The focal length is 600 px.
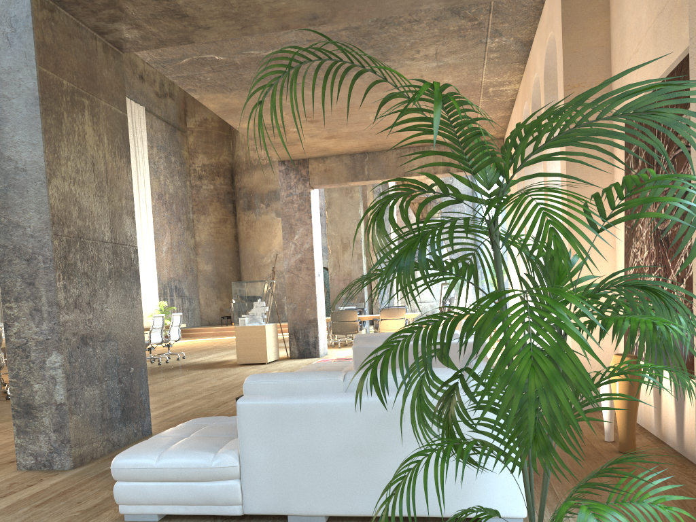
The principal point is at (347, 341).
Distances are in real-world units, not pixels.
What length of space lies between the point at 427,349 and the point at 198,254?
26.1 m

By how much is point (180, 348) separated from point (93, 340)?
1298 centimetres

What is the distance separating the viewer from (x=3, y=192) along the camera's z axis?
13.5 feet

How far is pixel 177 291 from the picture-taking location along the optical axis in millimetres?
24564

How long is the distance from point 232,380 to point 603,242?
5.59 meters

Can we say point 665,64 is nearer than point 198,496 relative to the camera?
No

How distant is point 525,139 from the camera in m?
1.65

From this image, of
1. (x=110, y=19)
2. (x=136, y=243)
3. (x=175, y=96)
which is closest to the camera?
(x=110, y=19)

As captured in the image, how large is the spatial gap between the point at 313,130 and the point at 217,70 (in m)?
2.85

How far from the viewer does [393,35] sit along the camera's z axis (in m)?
6.32

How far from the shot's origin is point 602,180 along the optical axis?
5040 millimetres

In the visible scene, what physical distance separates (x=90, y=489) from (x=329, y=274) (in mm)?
15282

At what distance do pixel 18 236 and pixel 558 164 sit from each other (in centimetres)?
498

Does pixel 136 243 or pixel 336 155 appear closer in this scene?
pixel 136 243

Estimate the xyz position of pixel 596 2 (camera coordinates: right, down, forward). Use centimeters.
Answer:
(206, -281, 494)

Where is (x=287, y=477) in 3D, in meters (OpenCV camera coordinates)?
(-0.29, 0.66, 2.88)

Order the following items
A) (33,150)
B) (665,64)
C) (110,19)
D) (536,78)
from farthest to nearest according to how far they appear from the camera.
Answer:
(536,78)
(110,19)
(33,150)
(665,64)

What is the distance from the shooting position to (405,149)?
1113 centimetres

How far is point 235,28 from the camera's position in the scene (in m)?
4.71

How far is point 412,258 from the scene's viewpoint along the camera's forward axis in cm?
174

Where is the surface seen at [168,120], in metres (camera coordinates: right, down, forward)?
(-7.33, -9.02, 24.37)

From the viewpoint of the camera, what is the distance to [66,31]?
431cm

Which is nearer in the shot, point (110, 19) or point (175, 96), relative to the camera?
point (110, 19)
